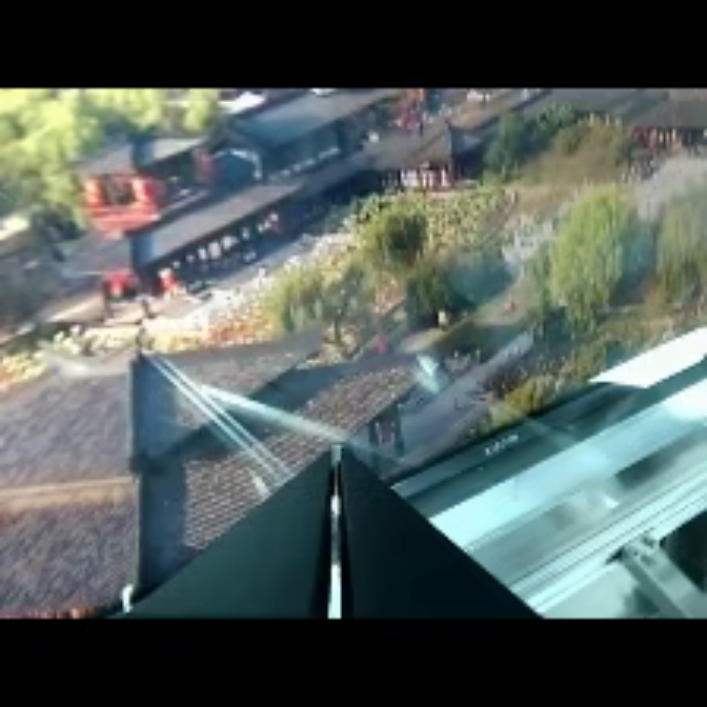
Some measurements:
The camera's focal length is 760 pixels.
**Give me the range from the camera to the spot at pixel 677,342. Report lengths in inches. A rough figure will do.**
Its depth is about 23 in.

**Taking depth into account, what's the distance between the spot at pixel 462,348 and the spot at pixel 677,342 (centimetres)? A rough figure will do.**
Straight line: 22 cm.

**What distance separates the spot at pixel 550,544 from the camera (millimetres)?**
556 mm, roughly.

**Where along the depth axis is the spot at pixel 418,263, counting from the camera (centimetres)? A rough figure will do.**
42 cm, roughly.

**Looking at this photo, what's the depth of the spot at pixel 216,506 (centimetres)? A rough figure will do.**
Its depth is about 40 cm.

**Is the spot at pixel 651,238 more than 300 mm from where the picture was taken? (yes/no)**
Yes

